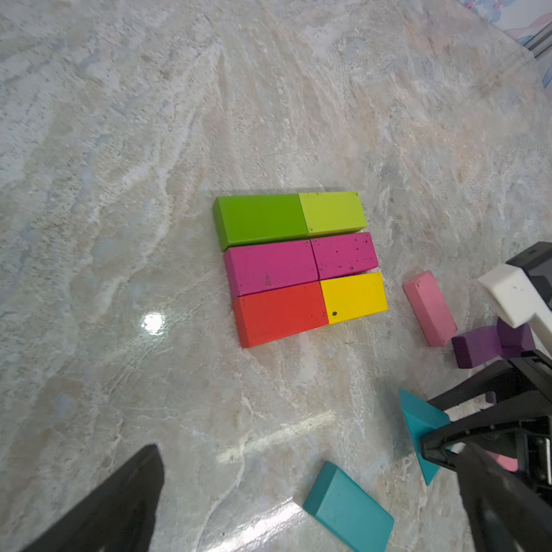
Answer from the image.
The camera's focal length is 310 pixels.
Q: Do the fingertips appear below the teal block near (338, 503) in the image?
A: no
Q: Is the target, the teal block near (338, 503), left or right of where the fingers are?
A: right
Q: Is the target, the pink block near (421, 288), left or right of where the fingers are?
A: right
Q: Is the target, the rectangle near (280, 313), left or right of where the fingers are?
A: left
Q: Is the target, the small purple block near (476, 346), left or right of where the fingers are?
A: right
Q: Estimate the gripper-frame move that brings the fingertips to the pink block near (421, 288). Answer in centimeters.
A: right by 9.8cm, down by 4.2cm, forward by 18.0cm
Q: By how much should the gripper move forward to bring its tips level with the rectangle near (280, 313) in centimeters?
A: 10.5cm
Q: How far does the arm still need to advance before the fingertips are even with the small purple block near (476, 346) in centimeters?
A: 17.8cm
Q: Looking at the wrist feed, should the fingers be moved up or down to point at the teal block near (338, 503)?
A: down
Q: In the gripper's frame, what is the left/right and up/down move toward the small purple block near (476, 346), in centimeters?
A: right by 16.0cm, down by 10.0cm
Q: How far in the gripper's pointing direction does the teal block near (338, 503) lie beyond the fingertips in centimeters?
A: 5.0cm
